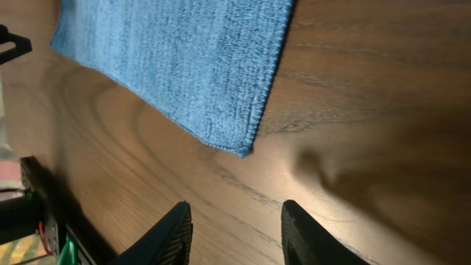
The TCP reaches the blue cloth @ (188, 51) after a tool-frame translation of 2.9 cm to the left, 5.4 cm up and 9.0 cm forward.
